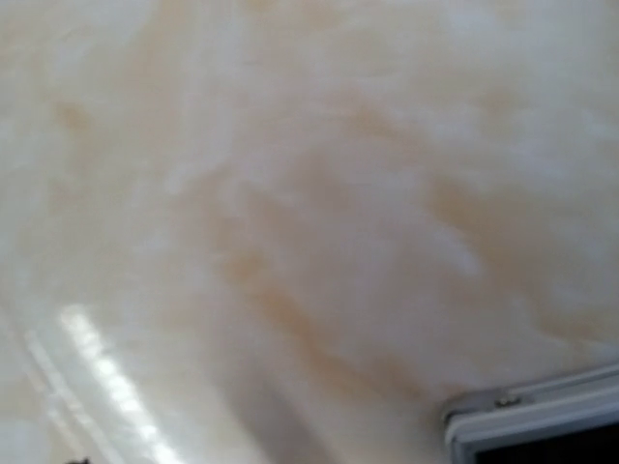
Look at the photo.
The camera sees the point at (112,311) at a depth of 13.7 cm.
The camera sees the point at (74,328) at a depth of 14.0 cm.
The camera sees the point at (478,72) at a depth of 12.0 cm.
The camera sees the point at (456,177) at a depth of 11.9 cm.
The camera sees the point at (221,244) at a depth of 13.1 cm.
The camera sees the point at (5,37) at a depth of 16.3 cm.
